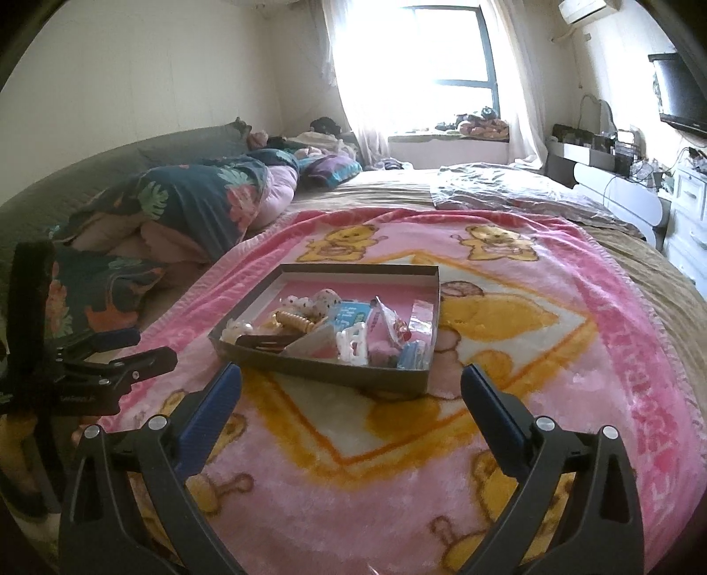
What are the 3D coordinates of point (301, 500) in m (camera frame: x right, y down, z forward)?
(-0.042, 0.179, 0.179)

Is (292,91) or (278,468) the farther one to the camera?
(292,91)

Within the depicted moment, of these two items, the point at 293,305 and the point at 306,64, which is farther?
the point at 306,64

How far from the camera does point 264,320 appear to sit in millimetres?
435

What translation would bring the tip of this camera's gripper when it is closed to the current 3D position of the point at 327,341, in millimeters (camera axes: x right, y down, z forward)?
(-28, 23, 185)

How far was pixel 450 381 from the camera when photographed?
28.2 cm

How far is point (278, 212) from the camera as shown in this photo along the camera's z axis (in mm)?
954

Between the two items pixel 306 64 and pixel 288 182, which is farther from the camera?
pixel 306 64

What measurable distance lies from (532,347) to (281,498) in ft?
1.097

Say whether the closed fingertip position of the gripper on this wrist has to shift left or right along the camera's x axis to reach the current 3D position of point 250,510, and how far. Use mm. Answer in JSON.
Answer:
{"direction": "left", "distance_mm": 90}

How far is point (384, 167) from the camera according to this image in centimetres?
234.3

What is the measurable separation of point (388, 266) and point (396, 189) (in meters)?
0.806

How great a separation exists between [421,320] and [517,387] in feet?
0.543

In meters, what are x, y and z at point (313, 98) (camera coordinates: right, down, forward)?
(-0.408, -2.087, 2.406)

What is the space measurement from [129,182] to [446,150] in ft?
9.133

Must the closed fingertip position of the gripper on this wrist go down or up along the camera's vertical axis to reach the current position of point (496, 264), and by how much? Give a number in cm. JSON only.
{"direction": "up", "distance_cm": 8.8}

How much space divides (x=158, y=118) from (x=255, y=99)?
1.215 m

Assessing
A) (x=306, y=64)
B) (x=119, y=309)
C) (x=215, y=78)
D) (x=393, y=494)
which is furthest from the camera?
(x=306, y=64)

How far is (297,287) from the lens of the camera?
1.669 ft

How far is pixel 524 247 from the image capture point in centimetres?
52.1

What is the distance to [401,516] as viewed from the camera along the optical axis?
0.158m

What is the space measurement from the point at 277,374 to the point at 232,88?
2.661 metres

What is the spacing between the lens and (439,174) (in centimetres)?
140.2

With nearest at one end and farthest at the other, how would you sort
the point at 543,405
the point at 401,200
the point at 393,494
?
1. the point at 393,494
2. the point at 543,405
3. the point at 401,200

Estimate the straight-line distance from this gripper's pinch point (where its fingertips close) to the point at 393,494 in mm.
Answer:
145

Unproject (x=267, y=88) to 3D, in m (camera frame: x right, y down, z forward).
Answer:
(-0.908, -2.195, 2.252)

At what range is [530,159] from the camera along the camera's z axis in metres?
2.054
